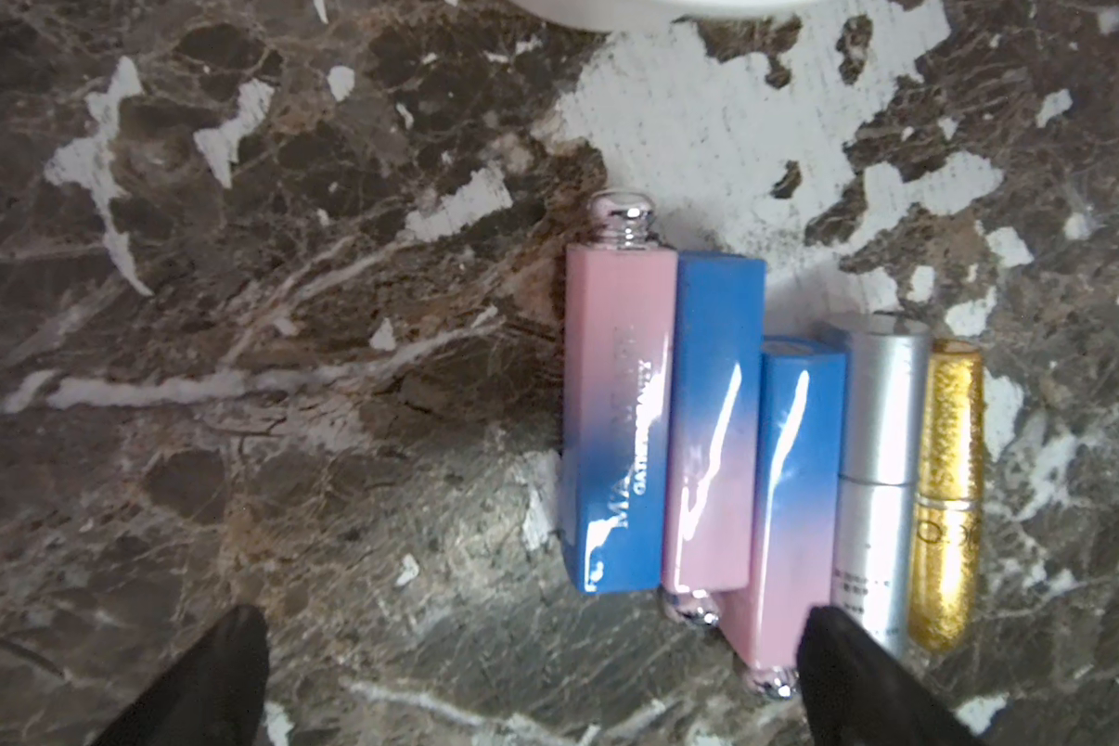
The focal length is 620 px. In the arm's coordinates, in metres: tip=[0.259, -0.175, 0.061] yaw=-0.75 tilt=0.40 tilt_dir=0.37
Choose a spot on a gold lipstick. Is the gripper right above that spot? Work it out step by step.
Gold lipstick: pixel (947, 508)
Spot straight below the gripper: (494, 485)
Gap right in the picture ≈ 0.106 m
Gap up in the picture ≈ -0.005 m
Picture right, in the arm's axes = (cos(yaw), sin(yaw)) = (cos(-0.75), sin(-0.75)) = (0.732, -0.682)
Picture up, in the arm's axes = (-sin(yaw), cos(yaw)) = (0.682, 0.732)
Move = gap right × picture right + gap up × picture up = 0.106 × (0.732, -0.682) + (-0.005) × (0.682, 0.732) = (0.074, -0.076) m
New position = tip + move = (0.259, -0.175) + (0.074, -0.076) = (0.333, -0.251) m
Distance to move = √(0.074² + (-0.076)²) = 0.106 m
Lined up (within 0.02 m)? 0.106 ≥ 0.02, so no
